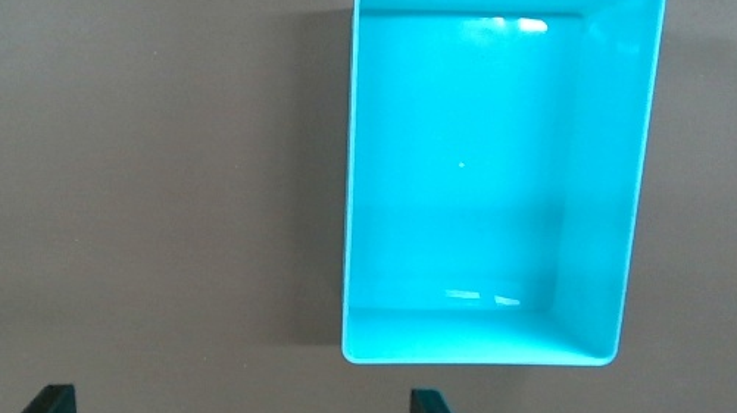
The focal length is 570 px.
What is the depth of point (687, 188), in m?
0.561
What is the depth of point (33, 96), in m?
0.549
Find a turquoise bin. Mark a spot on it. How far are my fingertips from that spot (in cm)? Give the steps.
Where the fingertips would meet: at (248, 402), depth ≈ 16.4 cm
Turquoise bin: at (503, 90), depth ≈ 54.4 cm
Forward = object depth − fingertip depth = 54.4 − 16.4 = 38.0 cm
Right of the fingertips ≈ 22.0 cm
Down from the fingertips ≈ -16.0 cm
Distance = √(forward² + right² + down²) = √(38.0² + 22.0² + (-16.0)²) = 46.7 cm
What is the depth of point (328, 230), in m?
0.572
